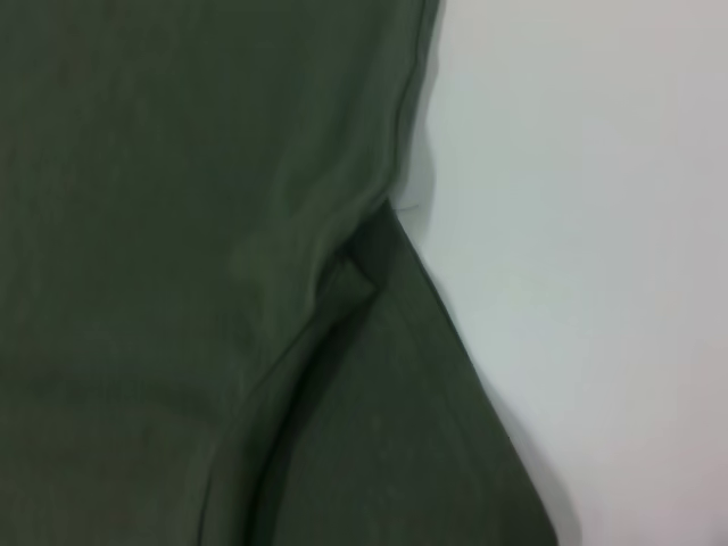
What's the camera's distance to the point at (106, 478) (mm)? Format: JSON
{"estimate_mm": 251}
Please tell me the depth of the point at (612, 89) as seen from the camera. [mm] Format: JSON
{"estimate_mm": 280}
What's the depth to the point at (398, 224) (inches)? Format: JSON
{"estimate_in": 10.6}
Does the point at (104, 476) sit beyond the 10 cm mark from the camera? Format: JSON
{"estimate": true}
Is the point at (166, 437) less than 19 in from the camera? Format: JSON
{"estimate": true}
